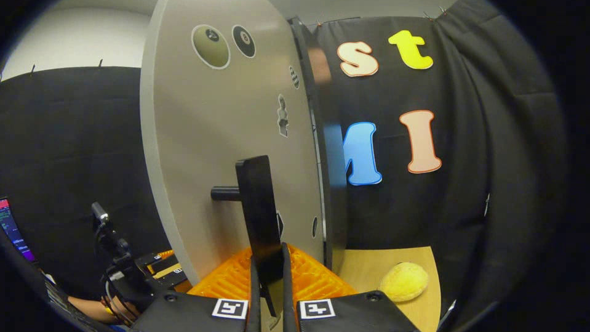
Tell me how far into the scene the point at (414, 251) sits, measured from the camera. 69.5 centimetres
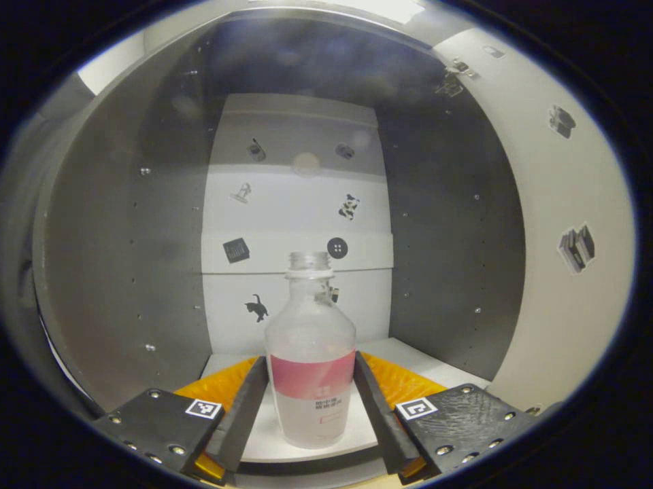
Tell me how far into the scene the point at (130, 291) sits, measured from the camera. 11.0 centimetres
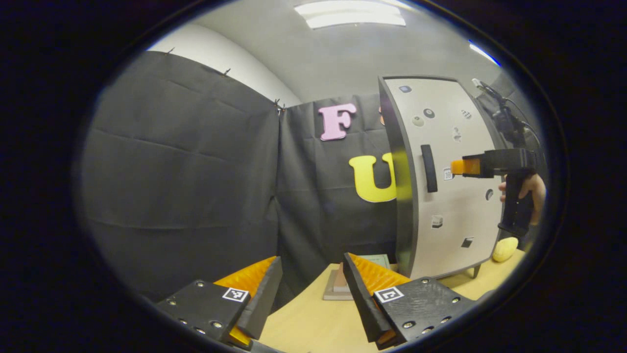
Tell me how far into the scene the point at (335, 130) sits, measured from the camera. 109.0 centimetres
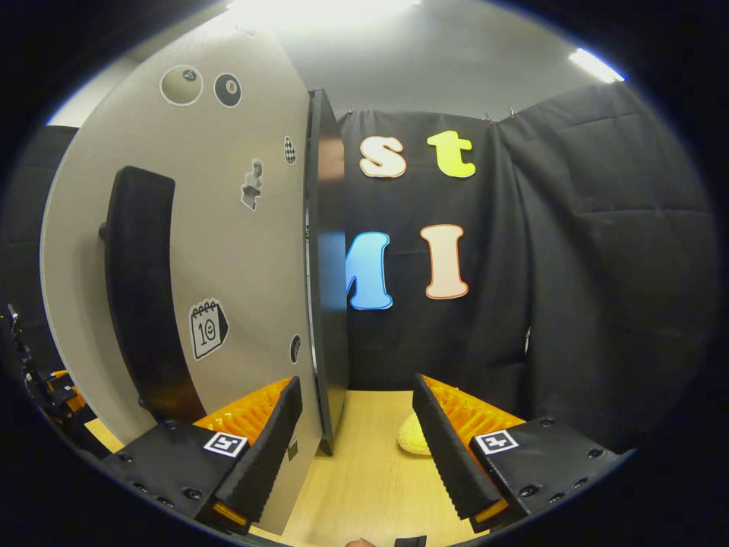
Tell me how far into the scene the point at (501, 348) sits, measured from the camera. 78.5 centimetres
